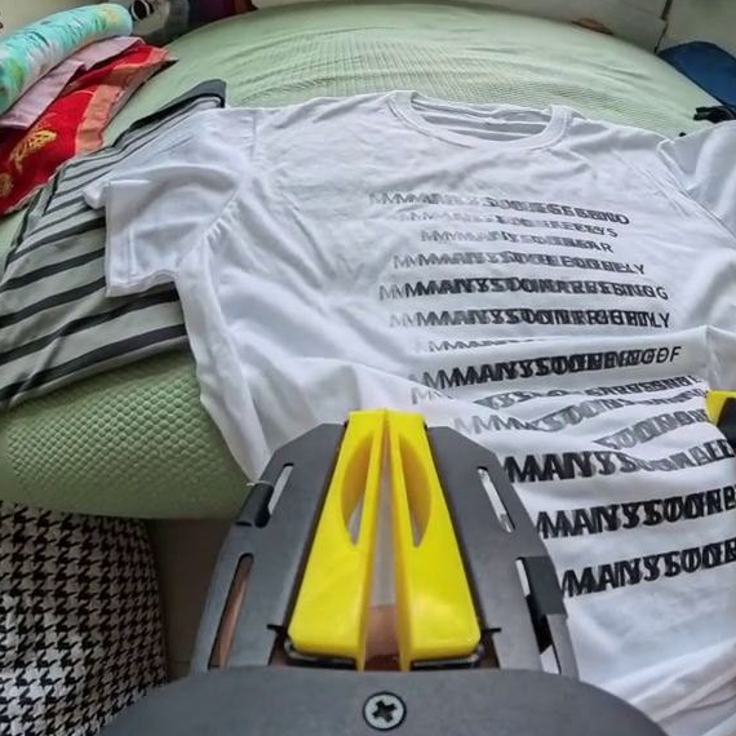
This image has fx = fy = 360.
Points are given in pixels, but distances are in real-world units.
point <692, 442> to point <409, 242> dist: 24.2cm
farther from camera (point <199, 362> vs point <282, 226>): Point <282, 226>
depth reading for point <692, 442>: 14.8cm
